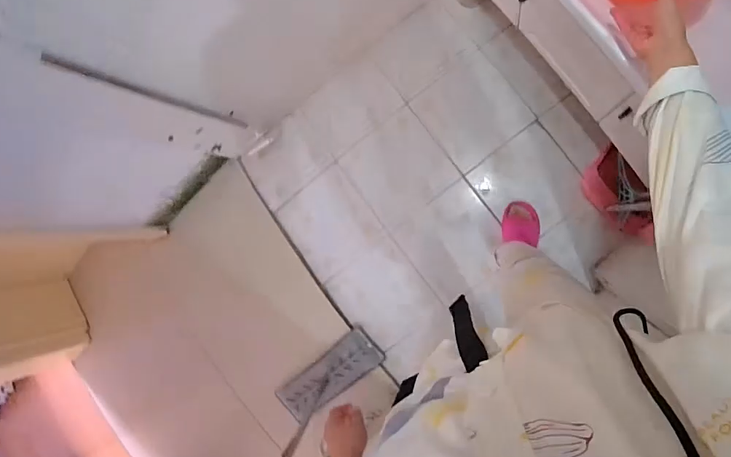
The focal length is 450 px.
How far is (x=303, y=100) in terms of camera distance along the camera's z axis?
1.471 metres

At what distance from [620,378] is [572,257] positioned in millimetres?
1121

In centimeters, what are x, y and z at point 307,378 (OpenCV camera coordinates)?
(-21.0, 50.1, 144.3)

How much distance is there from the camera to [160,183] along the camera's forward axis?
1.481 m

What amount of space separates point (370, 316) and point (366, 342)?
0.306ft

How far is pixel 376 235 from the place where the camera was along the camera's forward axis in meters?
1.438

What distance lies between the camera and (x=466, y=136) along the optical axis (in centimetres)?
135.6

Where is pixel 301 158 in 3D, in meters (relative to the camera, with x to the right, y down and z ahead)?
(-0.222, -0.230, 1.501)

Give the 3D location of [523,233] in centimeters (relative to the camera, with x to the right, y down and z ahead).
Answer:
(47.6, 2.0, 130.1)

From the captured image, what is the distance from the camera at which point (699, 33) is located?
0.620 metres

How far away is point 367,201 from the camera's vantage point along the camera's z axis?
144.7 cm

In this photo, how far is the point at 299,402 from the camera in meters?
1.465

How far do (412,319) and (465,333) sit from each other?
84.5 cm

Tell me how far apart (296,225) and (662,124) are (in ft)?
4.270

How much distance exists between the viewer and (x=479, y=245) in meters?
1.335

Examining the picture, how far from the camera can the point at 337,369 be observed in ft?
4.624
